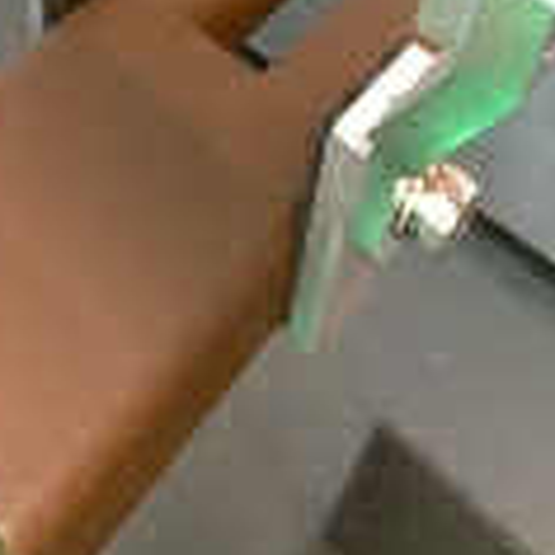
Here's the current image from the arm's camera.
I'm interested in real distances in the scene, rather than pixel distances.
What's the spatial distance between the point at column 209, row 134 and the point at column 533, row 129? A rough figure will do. Roughly 255 mm.
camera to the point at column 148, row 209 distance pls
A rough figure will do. The point at column 148, row 209 sits about 127 mm away.
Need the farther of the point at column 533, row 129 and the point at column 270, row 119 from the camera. I think the point at column 533, row 129.
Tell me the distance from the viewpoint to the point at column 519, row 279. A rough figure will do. 362 mm.
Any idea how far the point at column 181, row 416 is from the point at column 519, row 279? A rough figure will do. It's about 271 mm.
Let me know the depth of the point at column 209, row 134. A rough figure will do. Maybe 139 mm.
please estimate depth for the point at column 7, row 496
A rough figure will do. It's 97 mm away.
